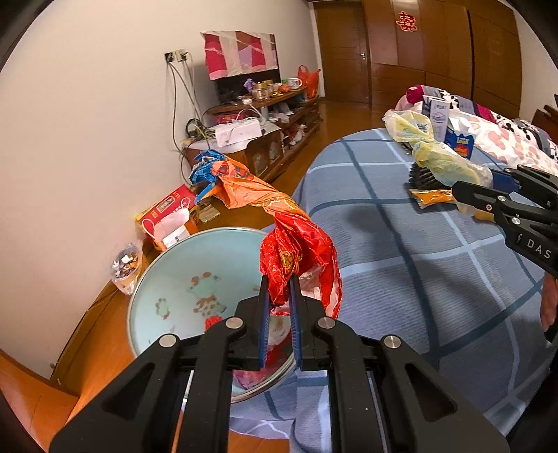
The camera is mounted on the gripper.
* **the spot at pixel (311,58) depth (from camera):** 277.9 centimeters.
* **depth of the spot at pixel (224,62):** 106.6 centimeters.
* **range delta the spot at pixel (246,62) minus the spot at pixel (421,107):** 19.3 centimeters.
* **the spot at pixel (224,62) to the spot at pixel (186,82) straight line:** 28.5 centimeters.
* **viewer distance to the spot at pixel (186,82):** 106.4 centimeters.
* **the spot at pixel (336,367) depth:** 5.5 centimeters.
